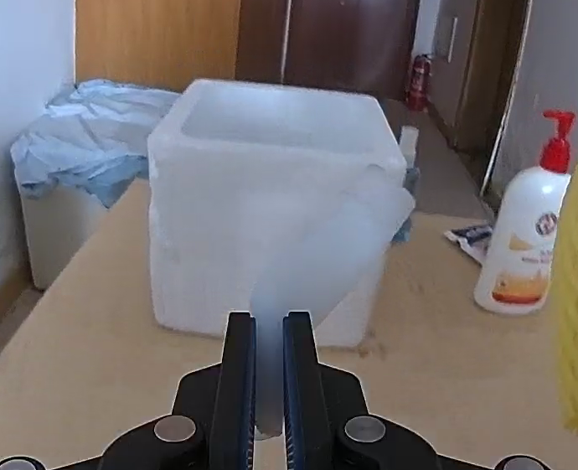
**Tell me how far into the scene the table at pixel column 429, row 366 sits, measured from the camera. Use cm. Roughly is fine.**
It's about 40 cm away.

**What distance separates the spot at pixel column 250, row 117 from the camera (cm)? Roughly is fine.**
I'd say 48 cm.

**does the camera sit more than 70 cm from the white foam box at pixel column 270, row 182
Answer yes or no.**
No.

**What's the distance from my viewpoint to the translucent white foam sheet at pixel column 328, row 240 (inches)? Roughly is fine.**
Close to 6 in.

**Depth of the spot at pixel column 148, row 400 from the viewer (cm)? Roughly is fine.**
About 34 cm from the camera.

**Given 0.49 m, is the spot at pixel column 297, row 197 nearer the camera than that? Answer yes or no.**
Yes.

